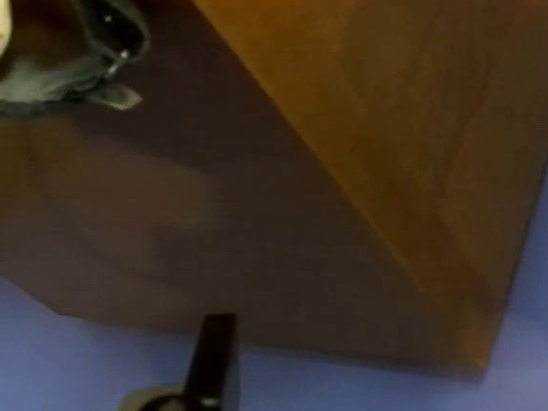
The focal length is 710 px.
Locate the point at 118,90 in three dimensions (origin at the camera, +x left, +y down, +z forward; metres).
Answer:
(0.045, -0.033, 0.208)

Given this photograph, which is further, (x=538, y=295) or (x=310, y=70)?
(x=538, y=295)

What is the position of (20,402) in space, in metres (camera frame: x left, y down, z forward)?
(0.190, 0.149, 0.527)

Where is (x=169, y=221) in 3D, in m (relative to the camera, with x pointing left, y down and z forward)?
(0.046, 0.007, 0.314)

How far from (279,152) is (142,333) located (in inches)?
11.84

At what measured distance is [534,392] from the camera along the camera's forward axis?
32.0 centimetres

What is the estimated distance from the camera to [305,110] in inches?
8.97

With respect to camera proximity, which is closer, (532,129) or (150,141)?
(150,141)

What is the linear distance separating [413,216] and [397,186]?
17 mm

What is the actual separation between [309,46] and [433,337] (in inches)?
5.91

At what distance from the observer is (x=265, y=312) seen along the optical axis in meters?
0.368

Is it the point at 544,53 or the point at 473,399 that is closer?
the point at 473,399

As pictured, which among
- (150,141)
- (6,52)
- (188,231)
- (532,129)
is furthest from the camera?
(532,129)

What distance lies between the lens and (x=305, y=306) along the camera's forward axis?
0.339 metres

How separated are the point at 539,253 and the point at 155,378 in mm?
257

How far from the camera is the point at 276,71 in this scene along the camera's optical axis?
218 millimetres

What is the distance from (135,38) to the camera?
191 millimetres

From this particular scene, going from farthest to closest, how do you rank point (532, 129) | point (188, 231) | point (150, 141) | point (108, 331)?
1. point (108, 331)
2. point (532, 129)
3. point (188, 231)
4. point (150, 141)

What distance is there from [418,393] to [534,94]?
16.7 cm

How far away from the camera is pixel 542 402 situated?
0.314 meters

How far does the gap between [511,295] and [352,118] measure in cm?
16.4

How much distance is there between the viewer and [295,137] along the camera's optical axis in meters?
0.226

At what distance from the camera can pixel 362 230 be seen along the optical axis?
0.849ft
